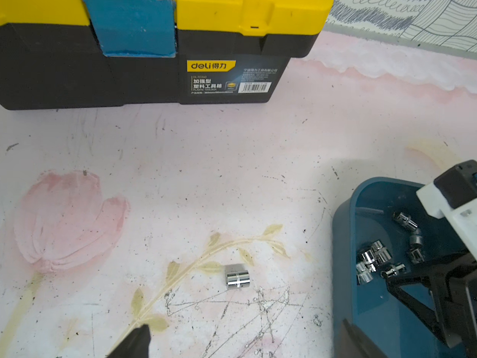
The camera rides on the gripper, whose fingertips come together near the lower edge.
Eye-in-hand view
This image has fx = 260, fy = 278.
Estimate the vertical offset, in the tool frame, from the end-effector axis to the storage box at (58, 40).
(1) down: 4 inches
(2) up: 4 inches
2
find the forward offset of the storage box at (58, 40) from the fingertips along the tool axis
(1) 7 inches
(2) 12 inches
1
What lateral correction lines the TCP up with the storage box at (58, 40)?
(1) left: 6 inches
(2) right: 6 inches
1
